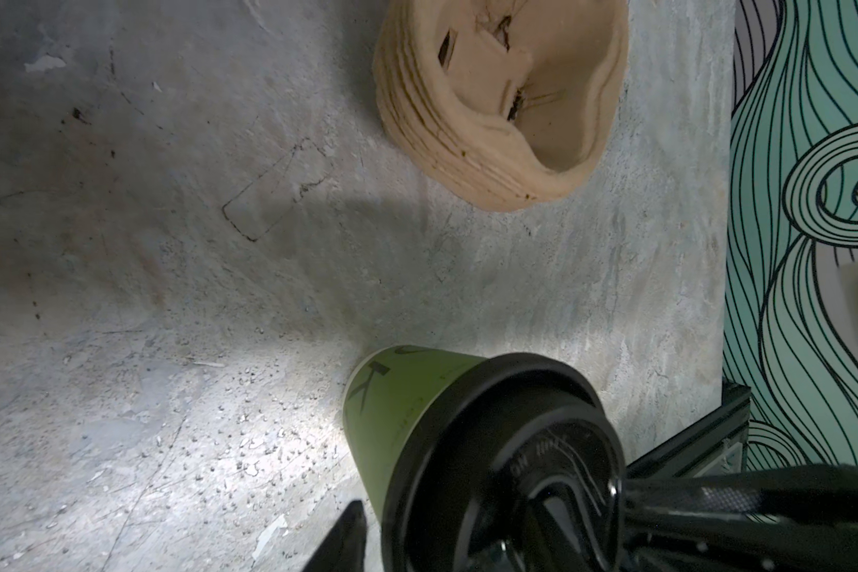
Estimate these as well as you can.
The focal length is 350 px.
Is the fingertip distance to the brown pulp cup carrier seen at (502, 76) shorter than 9 centimetres? Answer yes or no. -> no
